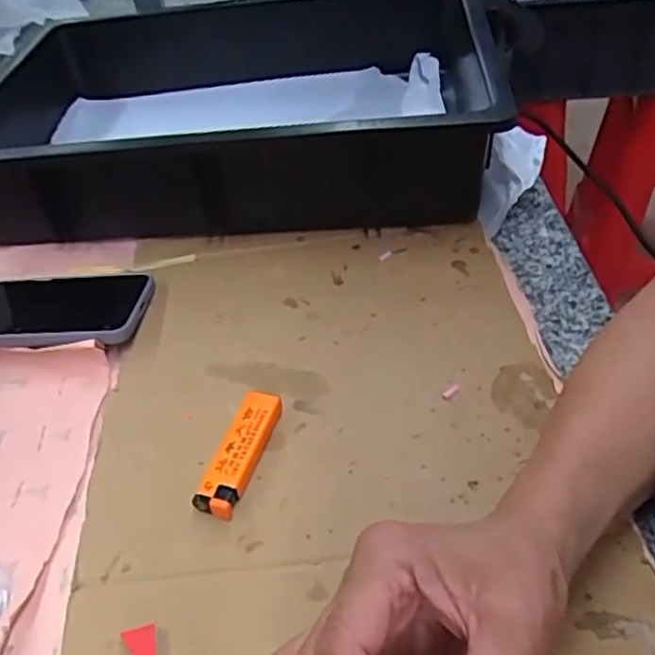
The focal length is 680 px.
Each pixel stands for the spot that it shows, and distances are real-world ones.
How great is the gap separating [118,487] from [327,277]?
8.49 inches

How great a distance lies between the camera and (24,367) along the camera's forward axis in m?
0.465

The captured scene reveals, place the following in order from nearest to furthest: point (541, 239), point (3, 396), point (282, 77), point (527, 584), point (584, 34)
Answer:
point (527, 584) < point (3, 396) < point (541, 239) < point (282, 77) < point (584, 34)

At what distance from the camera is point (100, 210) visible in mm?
533

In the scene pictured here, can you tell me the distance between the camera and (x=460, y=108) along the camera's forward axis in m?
0.728

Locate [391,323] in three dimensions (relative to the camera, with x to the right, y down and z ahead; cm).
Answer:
(4.4, -0.3, 47.5)

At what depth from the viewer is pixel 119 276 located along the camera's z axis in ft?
1.712

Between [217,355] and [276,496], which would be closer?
[276,496]

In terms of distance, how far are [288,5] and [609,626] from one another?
24.58 inches

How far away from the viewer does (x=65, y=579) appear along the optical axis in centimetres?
35.3

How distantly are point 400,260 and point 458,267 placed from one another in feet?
0.142

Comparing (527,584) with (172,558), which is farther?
(172,558)

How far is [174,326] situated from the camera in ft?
1.581

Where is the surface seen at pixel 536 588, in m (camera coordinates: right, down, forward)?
(0.073, 0.091, 0.241)

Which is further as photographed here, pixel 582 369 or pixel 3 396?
pixel 3 396

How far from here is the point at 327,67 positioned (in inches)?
28.90

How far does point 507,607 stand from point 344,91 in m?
0.641

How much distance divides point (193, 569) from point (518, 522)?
0.169 m

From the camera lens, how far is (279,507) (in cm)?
37.3

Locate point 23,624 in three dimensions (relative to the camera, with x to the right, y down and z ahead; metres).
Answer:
(-0.154, 0.150, 0.339)

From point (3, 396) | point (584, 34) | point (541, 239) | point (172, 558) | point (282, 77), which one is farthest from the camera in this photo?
point (584, 34)

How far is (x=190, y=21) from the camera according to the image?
2.327 ft

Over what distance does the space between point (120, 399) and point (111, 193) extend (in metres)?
0.173
